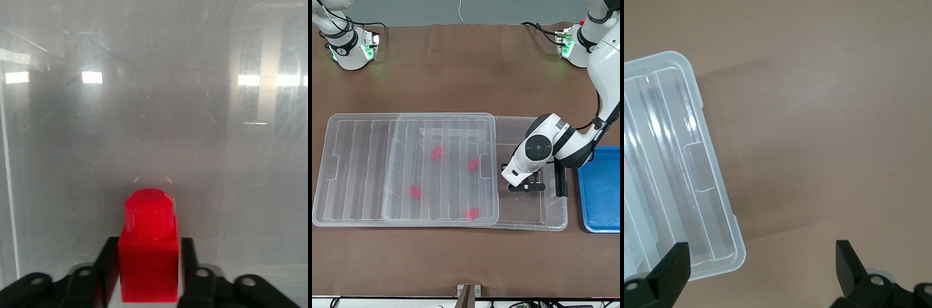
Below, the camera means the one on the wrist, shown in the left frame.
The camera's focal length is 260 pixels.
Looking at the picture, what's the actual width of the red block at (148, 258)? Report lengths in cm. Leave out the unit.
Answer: 3.0
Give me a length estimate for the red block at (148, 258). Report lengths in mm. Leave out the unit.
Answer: 58
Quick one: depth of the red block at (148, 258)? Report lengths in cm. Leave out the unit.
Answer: 12.9
